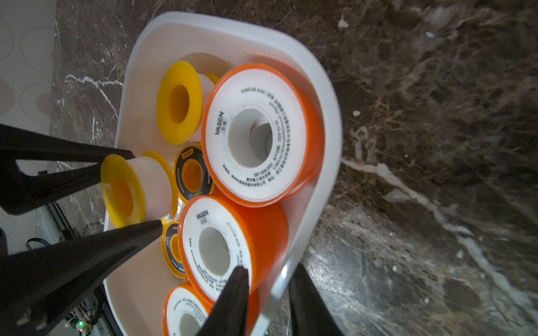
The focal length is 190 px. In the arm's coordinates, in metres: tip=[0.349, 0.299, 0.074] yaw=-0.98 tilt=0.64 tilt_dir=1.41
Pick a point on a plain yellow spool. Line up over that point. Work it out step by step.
Plain yellow spool: at (124, 189)
Spot straight below the gripper: (306, 233)
Offset right in the image ≈ -0.108 m
Offset up in the image ≈ 0.034 m
Image right, in the arm's axes = (cos(yaw), sin(yaw)) = (cos(-0.98), sin(-0.98)) = (0.557, -0.830)
Image up, in the arm's axes = (-sin(yaw), cos(yaw)) = (0.830, 0.557)
Move = offset right × image right + offset up × image up = -0.108 × (0.557, -0.830) + 0.034 × (0.830, 0.557) = (-0.032, 0.109) m
Target = tip + move = (0.349, 0.299) + (-0.032, 0.109) = (0.317, 0.408) m
Length of the move = √((-0.032)² + 0.109²) = 0.114 m
Lined up already (within 0.02 m)? 0.114 ≥ 0.02, so no
